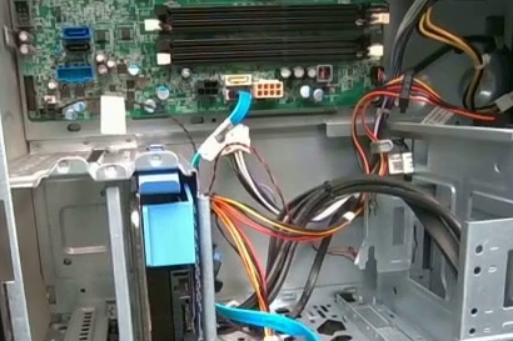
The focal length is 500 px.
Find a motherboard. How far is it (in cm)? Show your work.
Position in the image: (169, 9)
Edge pixels: (13, 13), (384, 13)
Size in pixels = 384 - 13 = 371 px
Real size ≈ 23.9 cm
Distance = focal length × real size / size in pixels = 500 × 23.9 / 371 = 32.2 cm
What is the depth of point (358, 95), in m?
0.349
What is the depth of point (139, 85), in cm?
32.5
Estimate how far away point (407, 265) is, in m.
0.334
